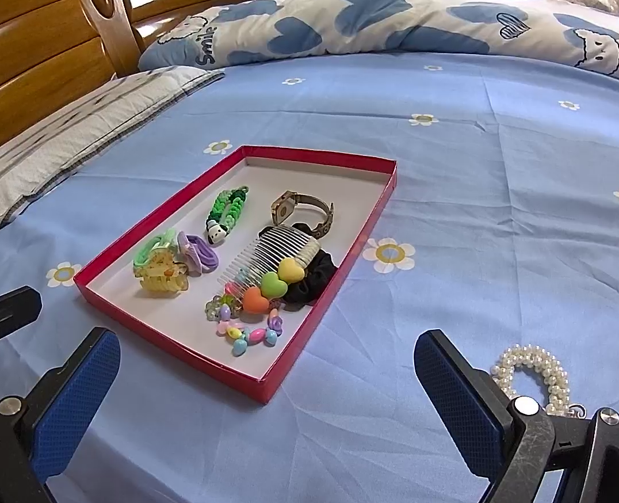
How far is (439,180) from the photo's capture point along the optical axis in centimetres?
37.9

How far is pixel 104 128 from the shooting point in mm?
611

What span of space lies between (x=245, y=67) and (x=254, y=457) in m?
0.982

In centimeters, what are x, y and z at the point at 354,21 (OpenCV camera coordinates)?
(13.8, -60.6, 80.0)

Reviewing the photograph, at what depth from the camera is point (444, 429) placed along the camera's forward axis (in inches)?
7.05

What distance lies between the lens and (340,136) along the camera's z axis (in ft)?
1.610

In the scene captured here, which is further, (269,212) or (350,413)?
(269,212)

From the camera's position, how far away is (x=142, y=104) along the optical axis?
2.262 feet

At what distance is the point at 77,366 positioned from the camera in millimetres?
77

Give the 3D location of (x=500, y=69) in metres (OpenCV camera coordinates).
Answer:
(0.463, -0.410, 0.665)

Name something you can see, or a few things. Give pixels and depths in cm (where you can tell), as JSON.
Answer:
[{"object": "comb", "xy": [275, 251], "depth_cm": 27.8}, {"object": "red tray", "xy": [350, 236]}, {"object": "watch", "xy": [304, 210], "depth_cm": 36.7}, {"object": "pearl bracelet", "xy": [537, 369]}]

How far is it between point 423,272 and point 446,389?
8.01 inches

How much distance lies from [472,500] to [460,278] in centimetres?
17.4

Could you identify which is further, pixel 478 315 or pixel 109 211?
pixel 109 211

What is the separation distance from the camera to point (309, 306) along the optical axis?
0.869 ft

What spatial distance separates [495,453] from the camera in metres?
0.061

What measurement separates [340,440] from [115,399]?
153mm

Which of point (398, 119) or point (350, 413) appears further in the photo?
point (398, 119)
